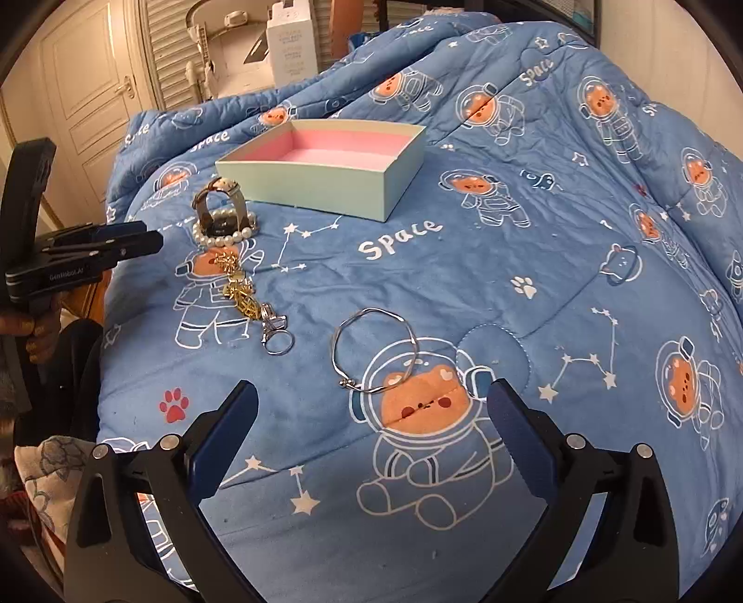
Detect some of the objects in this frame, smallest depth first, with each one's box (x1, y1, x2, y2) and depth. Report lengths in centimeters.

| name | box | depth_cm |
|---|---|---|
| silver bangle bracelet | [331, 308, 419, 394] | 14.9 |
| light green box | [216, 119, 425, 222] | 20.7 |
| pearl bracelet | [193, 208, 258, 248] | 22.8 |

